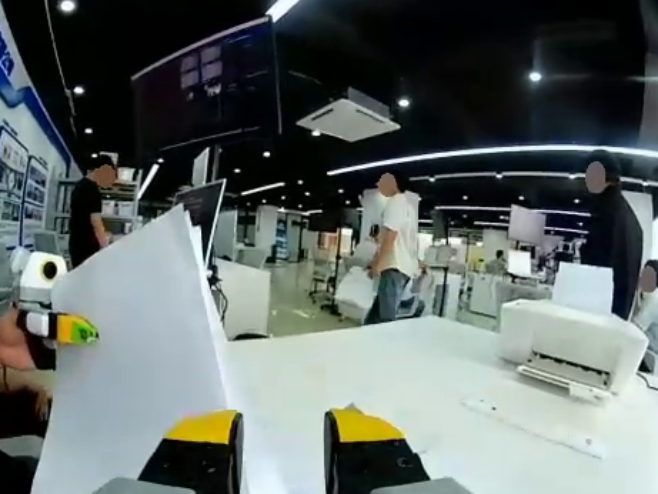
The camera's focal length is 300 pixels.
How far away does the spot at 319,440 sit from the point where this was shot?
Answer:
Somewhere near 12.4 in.
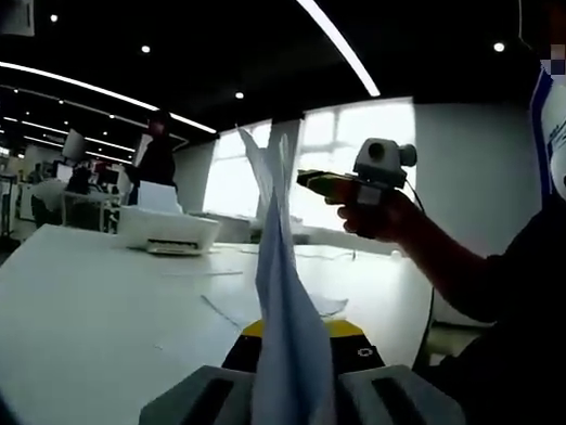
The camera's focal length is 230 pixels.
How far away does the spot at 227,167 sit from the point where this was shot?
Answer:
Somewhere near 178.1 in.
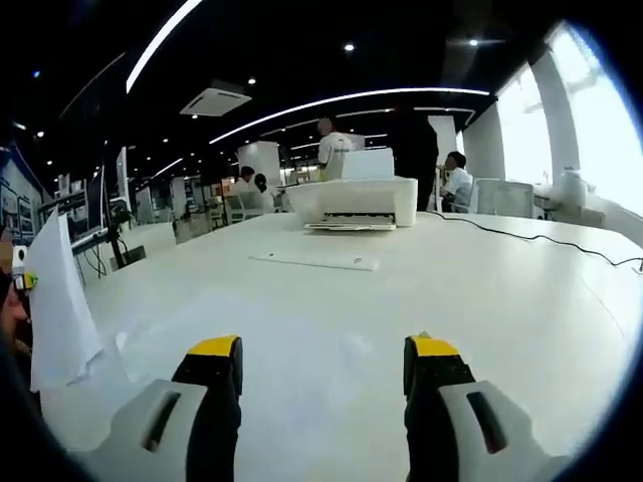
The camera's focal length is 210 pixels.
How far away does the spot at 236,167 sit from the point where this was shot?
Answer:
Somewhere near 203.2 in.
